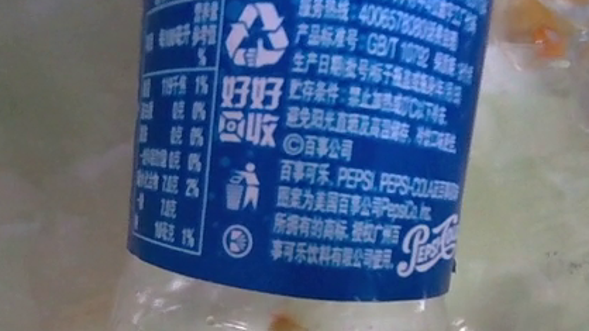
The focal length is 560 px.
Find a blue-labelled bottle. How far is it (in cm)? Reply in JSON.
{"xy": [314, 35], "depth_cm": 6.3}
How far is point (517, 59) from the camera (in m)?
0.130
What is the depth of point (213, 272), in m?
0.070
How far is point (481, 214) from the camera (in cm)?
13.4
